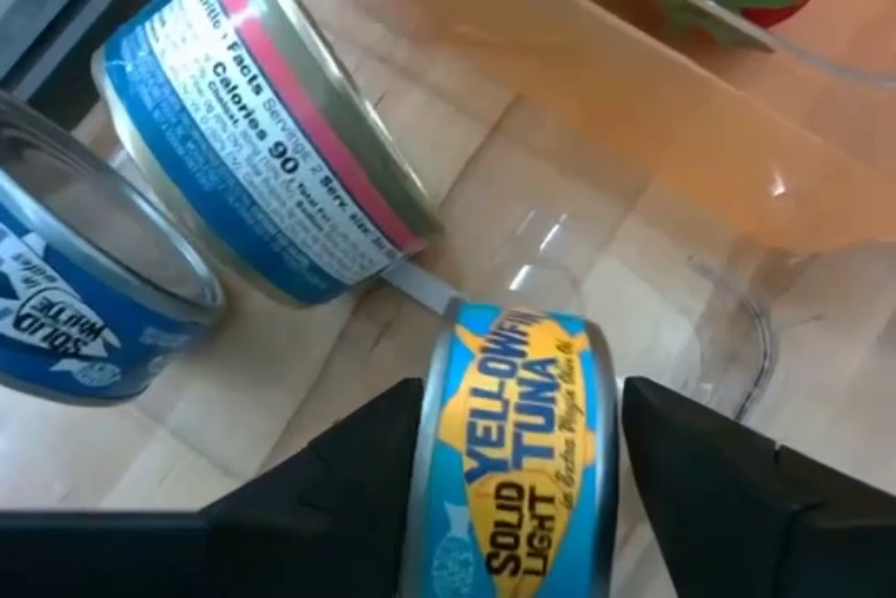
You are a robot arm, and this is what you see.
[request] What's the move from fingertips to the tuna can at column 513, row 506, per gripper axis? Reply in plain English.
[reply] To get to the tuna can at column 513, row 506: 0.5 centimeters to the left, 0.4 centimeters down and 2.8 centimeters back.
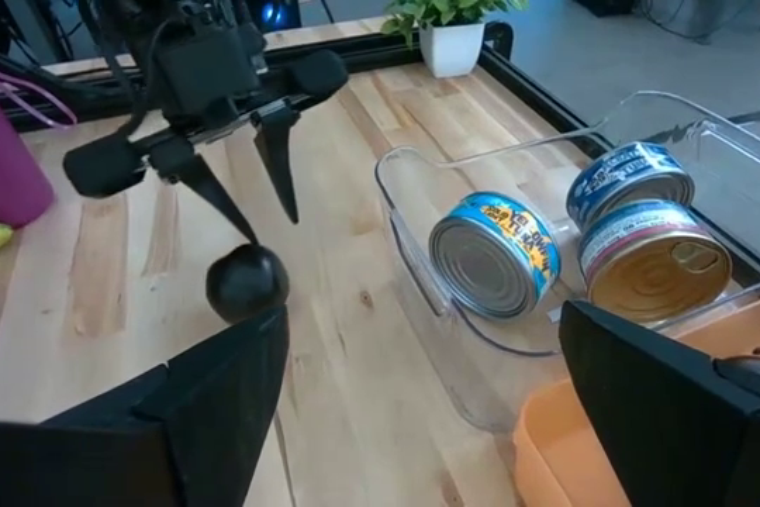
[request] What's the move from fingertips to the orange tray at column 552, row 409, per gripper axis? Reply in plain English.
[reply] To get to the orange tray: 7.2 centimeters to the right, 10.3 centimeters down and 9.5 centimeters forward.
